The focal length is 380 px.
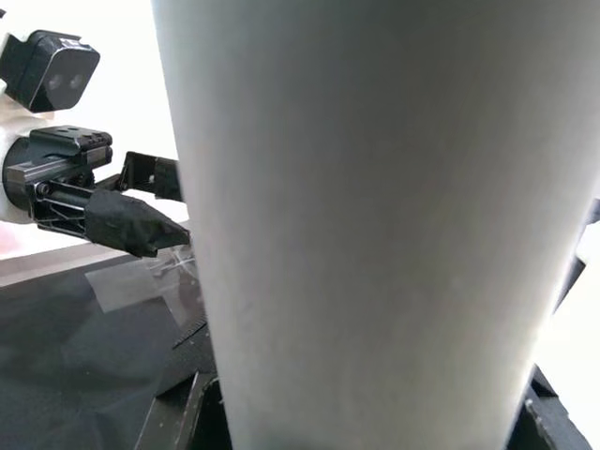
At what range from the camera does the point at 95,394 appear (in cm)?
22.3

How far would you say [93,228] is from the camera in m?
0.186

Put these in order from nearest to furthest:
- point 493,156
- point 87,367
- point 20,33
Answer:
1. point 493,156
2. point 20,33
3. point 87,367

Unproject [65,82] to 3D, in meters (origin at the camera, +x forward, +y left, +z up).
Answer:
(0.200, 0.126, 0.074)

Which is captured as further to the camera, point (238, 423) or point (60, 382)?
point (60, 382)

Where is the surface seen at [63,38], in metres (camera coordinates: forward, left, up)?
(0.196, 0.124, 0.095)

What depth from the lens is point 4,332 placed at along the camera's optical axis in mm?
254

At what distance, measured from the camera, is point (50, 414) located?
21.0 centimetres

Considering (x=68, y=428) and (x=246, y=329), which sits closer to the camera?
(x=246, y=329)

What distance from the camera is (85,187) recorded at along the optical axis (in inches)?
8.26

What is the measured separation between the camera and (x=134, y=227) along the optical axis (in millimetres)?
187

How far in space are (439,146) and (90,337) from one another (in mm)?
286

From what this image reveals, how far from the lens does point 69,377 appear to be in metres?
0.231

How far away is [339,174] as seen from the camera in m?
0.040

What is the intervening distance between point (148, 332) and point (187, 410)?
0.232 meters

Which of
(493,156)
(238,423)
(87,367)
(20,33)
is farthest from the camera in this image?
(87,367)

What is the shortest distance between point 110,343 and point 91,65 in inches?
7.00

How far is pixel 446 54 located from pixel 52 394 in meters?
0.272

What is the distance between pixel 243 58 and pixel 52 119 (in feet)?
0.718

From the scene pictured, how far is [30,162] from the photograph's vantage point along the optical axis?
18.4 cm

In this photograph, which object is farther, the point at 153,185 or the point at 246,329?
the point at 153,185

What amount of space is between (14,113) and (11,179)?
0.130 ft

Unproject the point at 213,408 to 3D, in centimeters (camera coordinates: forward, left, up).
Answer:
(6.4, 1.5, -3.2)
